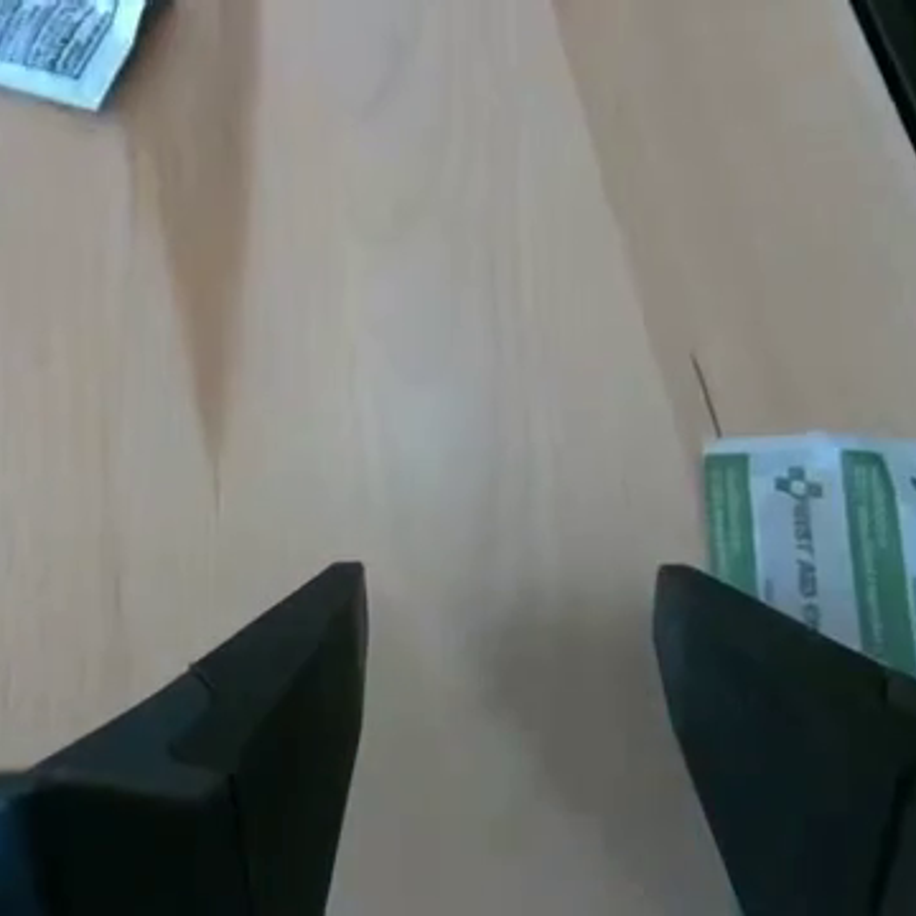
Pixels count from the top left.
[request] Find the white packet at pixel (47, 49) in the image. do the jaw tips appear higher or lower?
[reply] lower
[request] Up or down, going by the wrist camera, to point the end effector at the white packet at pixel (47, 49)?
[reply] up
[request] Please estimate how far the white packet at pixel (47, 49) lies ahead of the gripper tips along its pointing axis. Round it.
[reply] ~8 cm
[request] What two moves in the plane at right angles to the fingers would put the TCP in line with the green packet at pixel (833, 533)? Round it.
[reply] right: 5 cm; up: 1 cm
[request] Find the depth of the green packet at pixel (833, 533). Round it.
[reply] ~12 cm
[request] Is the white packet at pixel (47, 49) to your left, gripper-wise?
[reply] yes
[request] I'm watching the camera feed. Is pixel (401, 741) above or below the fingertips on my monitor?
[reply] below
